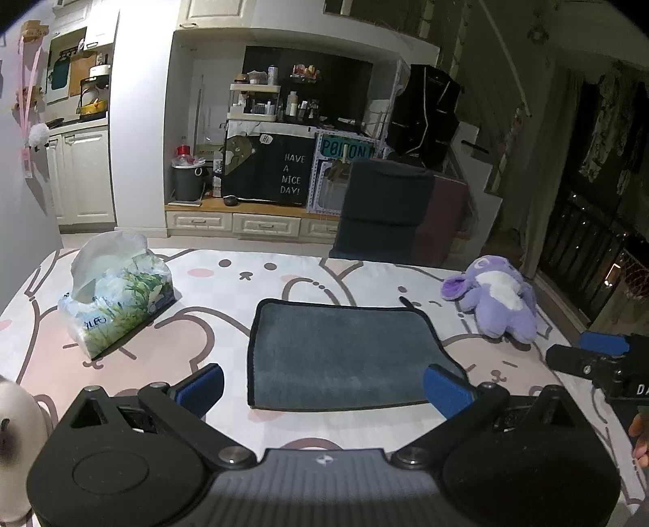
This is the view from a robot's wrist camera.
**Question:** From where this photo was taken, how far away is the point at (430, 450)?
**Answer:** About 6.2 cm

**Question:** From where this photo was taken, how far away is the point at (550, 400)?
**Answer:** About 7.3 cm

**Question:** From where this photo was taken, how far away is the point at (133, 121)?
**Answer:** About 144.8 cm

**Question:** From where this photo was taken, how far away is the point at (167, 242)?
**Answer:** About 197.1 cm

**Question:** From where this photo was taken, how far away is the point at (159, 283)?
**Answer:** About 39.9 cm

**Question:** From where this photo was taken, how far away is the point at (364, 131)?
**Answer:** About 202.9 cm

